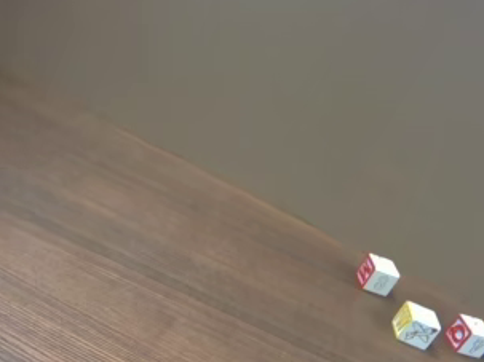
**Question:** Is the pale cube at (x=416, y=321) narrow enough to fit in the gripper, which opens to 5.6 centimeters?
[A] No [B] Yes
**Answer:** [B]

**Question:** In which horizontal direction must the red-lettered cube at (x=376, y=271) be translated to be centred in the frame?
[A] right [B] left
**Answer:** [B]

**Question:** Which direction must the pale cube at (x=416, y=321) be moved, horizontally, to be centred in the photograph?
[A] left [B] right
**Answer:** [A]

